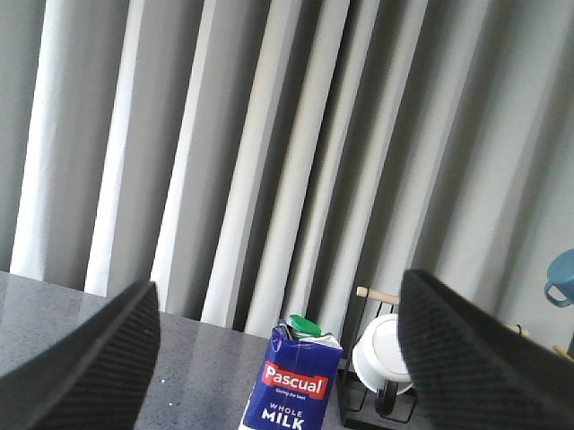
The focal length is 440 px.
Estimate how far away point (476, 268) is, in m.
0.740
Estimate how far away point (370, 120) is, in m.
0.730
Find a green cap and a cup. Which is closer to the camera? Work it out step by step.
Green cap: pixel (301, 324), depth ≈ 42.7 cm
Cup: pixel (378, 357), depth ≈ 56.5 cm
Depths: 42.7 < 56.5
Closer to the camera: green cap
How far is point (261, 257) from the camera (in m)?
0.811
